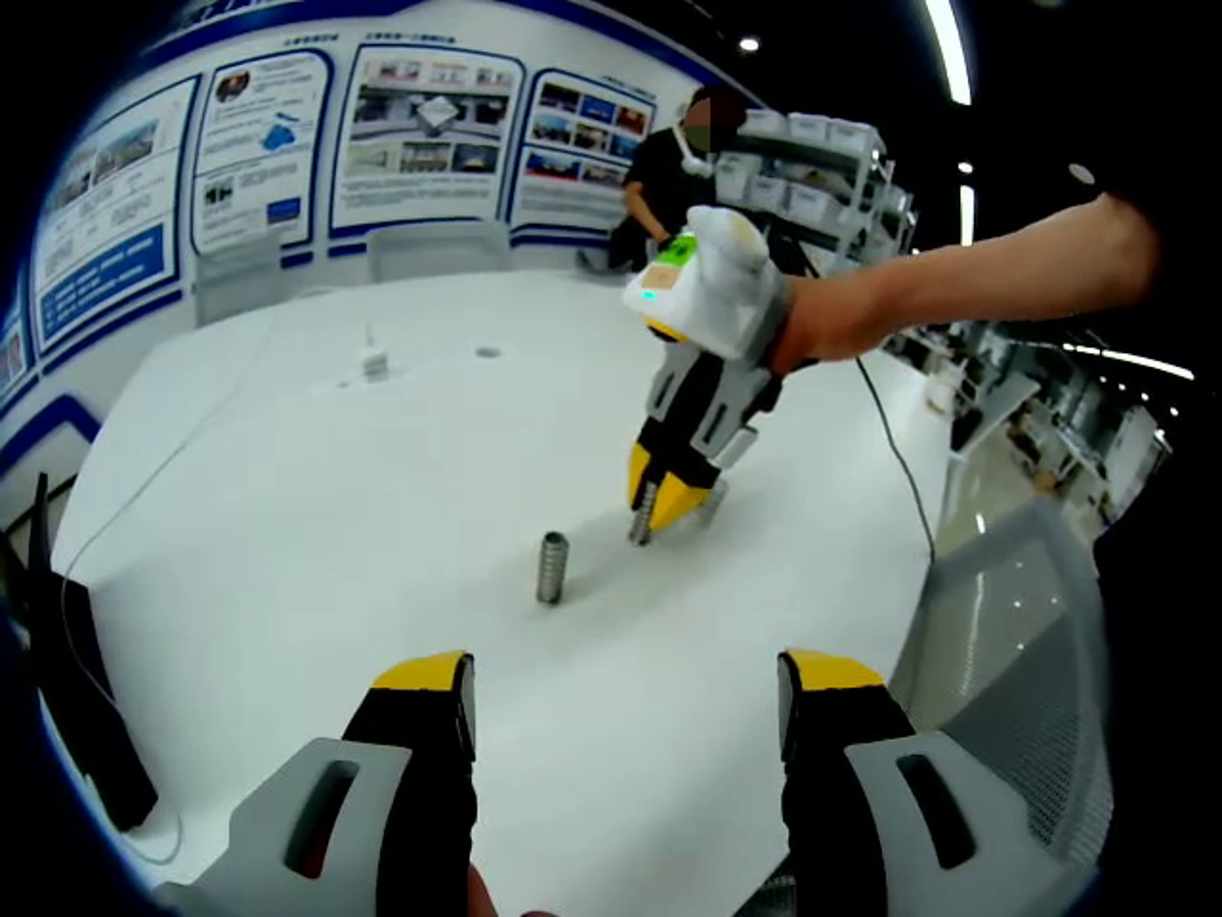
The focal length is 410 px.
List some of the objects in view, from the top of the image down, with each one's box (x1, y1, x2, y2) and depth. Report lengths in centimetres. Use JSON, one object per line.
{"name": "small white device", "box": [672, 126, 714, 180], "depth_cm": 121.3}
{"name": "metal shelving rack", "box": [726, 128, 916, 273], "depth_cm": 201.7}
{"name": "white storage bin", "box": [714, 153, 762, 204], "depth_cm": 216.9}
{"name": "white storage bin", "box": [748, 176, 789, 214], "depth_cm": 211.4}
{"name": "white storage bin", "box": [785, 185, 842, 231], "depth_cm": 194.9}
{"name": "white chair", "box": [369, 222, 510, 283], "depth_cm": 85.4}
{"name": "white storage bin", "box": [861, 231, 895, 264], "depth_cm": 250.7}
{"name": "small white device", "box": [359, 323, 390, 384], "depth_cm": 40.1}

